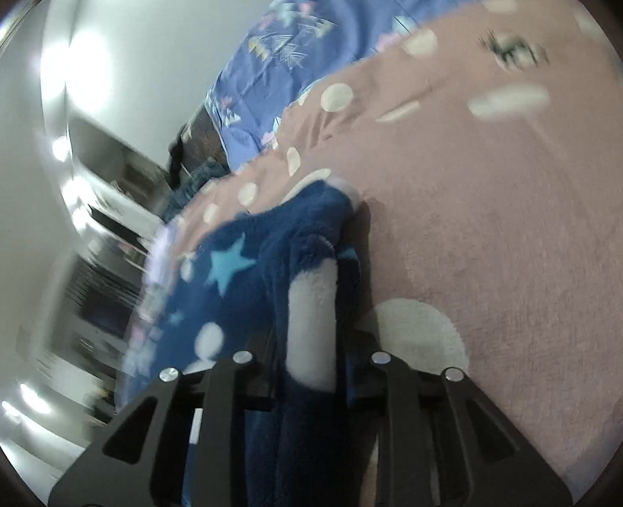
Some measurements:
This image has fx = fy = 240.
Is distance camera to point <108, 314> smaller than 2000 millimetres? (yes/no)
no

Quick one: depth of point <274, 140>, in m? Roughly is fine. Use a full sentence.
Point <274, 140> appears at a camera distance of 0.68 metres.

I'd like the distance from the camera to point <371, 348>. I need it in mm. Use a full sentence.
From where the picture was taken, point <371, 348> is about 82 millimetres away.

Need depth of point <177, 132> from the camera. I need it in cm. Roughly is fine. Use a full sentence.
The estimated depth of point <177, 132> from the camera is 135 centimetres.

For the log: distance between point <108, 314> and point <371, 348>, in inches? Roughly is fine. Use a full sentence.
The real-world distance between point <108, 314> and point <371, 348> is approximately 193 inches.

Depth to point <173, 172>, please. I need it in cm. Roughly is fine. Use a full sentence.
Along the camera's viewing axis, point <173, 172> is 137 centimetres out.

